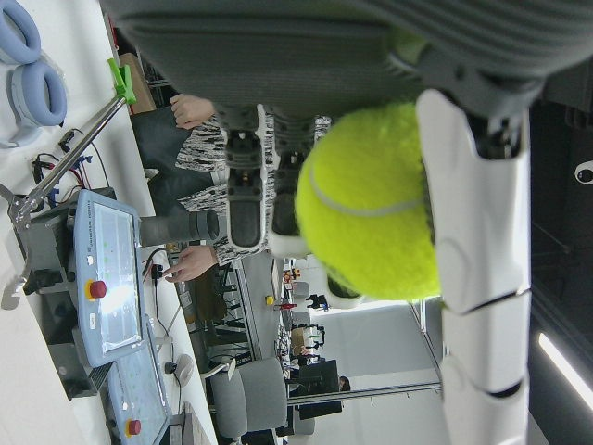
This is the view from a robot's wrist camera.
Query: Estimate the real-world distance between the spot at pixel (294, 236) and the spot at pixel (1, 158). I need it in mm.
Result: 677 mm.
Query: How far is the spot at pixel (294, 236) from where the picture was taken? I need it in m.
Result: 0.185 m.
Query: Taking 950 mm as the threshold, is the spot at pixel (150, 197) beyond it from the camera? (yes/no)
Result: Yes.
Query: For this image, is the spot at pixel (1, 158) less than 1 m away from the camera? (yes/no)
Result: Yes.
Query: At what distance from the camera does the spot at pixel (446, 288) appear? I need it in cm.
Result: 7.7 cm.
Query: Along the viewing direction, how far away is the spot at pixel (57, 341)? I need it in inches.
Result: 29.5 in.
